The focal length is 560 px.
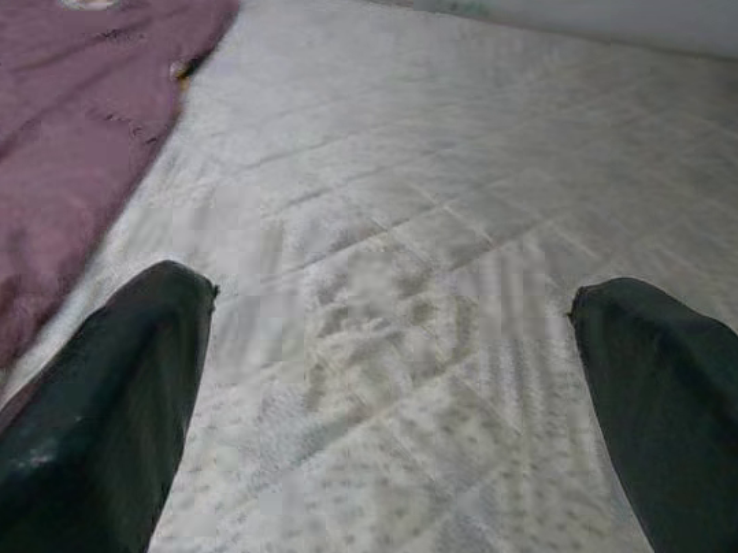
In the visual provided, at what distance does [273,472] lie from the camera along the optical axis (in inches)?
17.22

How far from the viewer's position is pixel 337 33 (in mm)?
1060

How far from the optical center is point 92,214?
585mm

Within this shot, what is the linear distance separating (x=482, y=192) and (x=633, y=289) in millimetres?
682

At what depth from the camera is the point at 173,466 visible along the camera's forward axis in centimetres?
8.4

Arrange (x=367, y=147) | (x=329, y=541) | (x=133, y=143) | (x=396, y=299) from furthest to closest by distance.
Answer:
(x=367, y=147) > (x=133, y=143) > (x=396, y=299) > (x=329, y=541)

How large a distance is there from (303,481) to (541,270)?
1.240 feet

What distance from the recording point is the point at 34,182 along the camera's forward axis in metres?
0.59

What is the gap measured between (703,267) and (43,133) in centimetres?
83.5

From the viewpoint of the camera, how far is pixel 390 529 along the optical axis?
421mm

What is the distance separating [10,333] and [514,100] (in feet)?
2.73

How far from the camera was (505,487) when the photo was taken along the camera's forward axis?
459 mm

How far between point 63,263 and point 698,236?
2.560 feet

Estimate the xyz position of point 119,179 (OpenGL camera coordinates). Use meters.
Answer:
(-0.291, 0.113, -0.636)

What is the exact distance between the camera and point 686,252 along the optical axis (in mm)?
732

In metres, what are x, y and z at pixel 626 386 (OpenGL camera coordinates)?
(0.040, -0.017, -0.088)

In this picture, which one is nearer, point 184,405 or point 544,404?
point 184,405

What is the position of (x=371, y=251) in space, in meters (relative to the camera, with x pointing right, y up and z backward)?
(0.003, 0.029, -0.637)

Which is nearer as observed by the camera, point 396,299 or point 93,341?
point 93,341

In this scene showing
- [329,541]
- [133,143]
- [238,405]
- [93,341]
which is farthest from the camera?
[133,143]

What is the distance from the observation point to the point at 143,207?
632 millimetres

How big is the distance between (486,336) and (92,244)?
42.0 centimetres

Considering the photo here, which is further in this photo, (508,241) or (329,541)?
(508,241)
